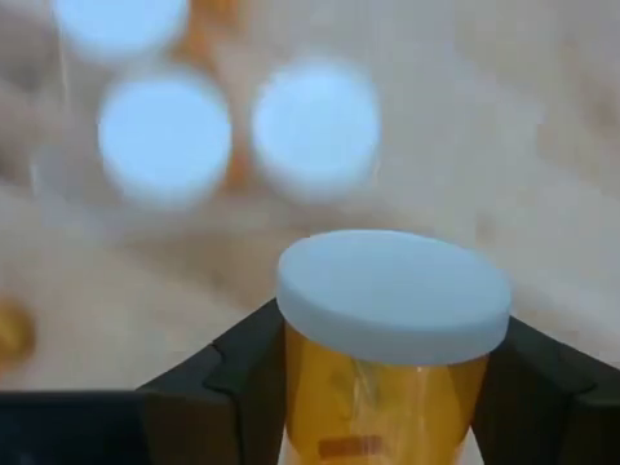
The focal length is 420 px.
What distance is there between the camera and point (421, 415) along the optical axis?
0.071 meters

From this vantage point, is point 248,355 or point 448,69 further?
point 448,69

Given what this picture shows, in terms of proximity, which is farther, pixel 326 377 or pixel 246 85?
pixel 246 85

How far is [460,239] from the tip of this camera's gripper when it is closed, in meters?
0.128

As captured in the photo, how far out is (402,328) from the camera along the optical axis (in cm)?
6.7

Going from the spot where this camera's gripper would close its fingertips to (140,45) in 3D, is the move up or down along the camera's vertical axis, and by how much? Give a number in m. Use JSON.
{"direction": "up", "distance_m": 0.082}

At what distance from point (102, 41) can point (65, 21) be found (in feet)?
0.043

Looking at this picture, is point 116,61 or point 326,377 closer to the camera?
point 326,377

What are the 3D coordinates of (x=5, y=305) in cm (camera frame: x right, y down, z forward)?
(-14.1, 3.4, 20.1)

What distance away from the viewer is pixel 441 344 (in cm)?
6.7

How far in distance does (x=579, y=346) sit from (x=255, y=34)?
0.240 meters

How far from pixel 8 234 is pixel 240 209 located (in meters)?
0.113

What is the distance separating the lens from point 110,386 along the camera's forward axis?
0.700 feet

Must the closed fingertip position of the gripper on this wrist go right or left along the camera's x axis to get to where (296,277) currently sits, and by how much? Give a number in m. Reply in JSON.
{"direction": "left", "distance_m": 0.019}

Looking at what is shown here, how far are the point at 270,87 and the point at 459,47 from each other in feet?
0.419

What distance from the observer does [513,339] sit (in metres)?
0.073

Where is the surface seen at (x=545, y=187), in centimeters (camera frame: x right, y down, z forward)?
(12.8, -2.4, 22.0)

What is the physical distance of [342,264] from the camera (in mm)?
87

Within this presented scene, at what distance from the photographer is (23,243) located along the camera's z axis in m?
0.211

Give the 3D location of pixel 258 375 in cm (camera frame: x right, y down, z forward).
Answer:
(-0.8, 2.3, 6.9)

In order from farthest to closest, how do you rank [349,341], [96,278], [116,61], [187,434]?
1. [96,278]
2. [116,61]
3. [349,341]
4. [187,434]

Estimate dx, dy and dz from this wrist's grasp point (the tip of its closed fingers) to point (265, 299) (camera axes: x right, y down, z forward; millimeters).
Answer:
(-39, 15, 107)

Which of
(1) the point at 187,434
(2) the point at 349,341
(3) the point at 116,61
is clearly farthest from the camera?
(3) the point at 116,61

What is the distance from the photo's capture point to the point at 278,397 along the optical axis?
0.082 m

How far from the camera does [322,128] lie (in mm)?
144

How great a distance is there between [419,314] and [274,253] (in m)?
0.149

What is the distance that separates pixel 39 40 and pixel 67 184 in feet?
0.232
